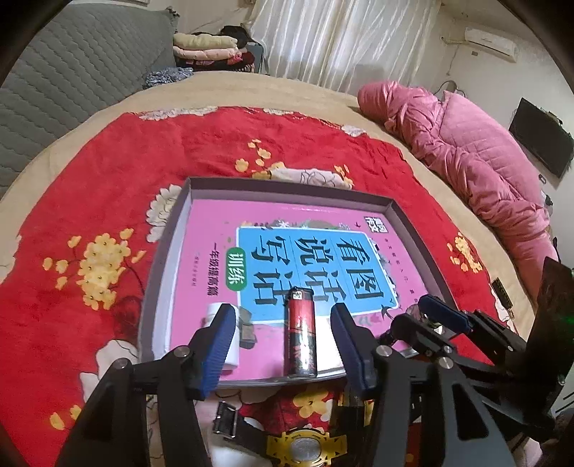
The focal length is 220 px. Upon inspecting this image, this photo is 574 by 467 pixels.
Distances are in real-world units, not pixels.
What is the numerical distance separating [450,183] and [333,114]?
1.684 feet

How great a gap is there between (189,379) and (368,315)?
181 mm

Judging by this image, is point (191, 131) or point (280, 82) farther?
point (280, 82)

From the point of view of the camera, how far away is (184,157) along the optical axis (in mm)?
315

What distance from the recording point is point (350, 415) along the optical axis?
0.429 ft

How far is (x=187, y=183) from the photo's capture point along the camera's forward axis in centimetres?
24.1

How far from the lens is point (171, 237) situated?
0.648 feet

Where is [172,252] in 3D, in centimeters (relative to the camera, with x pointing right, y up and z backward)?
(-10.9, -0.1, -19.4)

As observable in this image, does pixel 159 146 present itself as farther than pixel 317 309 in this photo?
Yes

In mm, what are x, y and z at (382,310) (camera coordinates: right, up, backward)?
(102, -62, -207)

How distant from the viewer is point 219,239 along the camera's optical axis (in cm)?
22.7

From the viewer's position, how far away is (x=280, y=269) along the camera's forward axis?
0.218 metres

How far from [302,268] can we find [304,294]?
0.130 feet

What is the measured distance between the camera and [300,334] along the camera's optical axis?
6.48 inches

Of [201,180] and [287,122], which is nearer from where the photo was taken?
[201,180]

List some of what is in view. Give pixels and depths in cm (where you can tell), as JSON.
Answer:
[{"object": "bed", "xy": [315, 96], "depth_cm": 92.5}, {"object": "white curtains", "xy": [344, 40]}]

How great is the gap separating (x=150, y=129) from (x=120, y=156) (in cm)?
12.4

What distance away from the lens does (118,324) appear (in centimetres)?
14.6
